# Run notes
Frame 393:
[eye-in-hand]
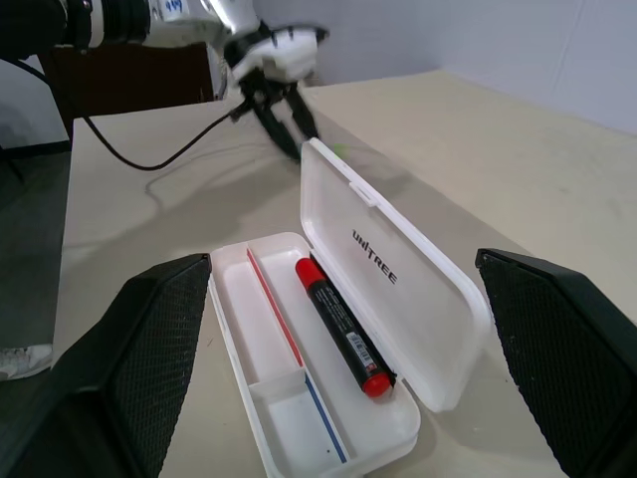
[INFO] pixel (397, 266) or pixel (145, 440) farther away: Pixel (397, 266).
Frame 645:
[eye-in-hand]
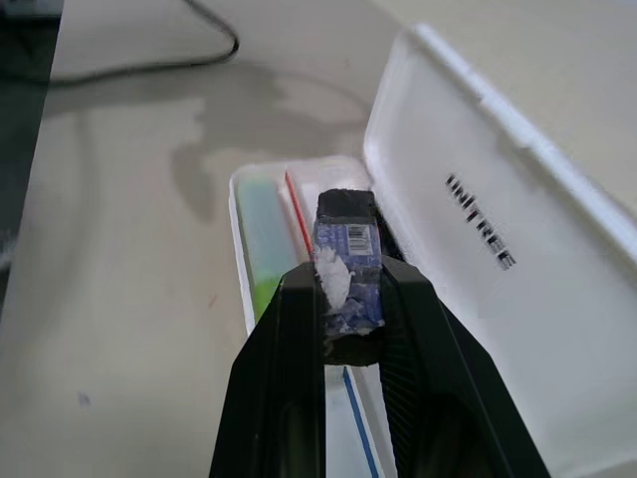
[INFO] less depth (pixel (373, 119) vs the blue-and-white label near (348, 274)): The blue-and-white label near (348, 274).
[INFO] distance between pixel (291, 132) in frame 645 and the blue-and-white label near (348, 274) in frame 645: 22.3 centimetres.
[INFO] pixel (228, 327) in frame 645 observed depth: 18.6 centimetres.
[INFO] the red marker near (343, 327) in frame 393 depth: 25.2 centimetres.
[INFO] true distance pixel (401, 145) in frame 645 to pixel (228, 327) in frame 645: 13.3 centimetres.
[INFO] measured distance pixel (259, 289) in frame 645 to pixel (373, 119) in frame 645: 12.1 centimetres.
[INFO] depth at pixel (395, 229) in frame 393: 22.2 centimetres.
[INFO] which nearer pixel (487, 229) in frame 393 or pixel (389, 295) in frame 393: Pixel (389, 295) in frame 393.
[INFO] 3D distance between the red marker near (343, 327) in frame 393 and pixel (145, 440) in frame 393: 19.6 centimetres.
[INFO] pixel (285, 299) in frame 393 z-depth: 30.2 centimetres.
